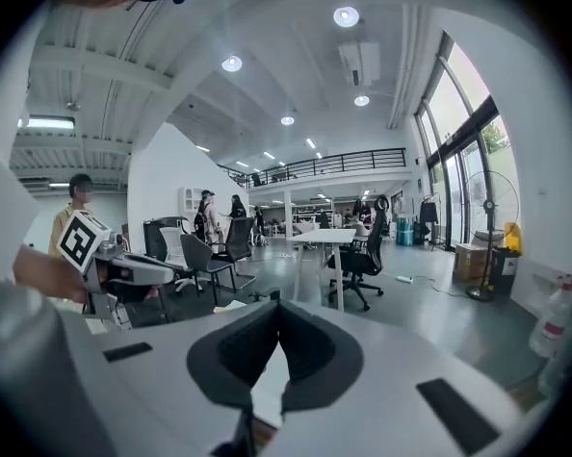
Prompt: If I'm looking through this camera, how far away is point (391,273)?
Response: 6.5 feet

Prompt: how far is it point (161,131) to point (289,190)
Response: 16.0 feet

Prompt: Point (350,163) — depth?
Response: 17.2 feet

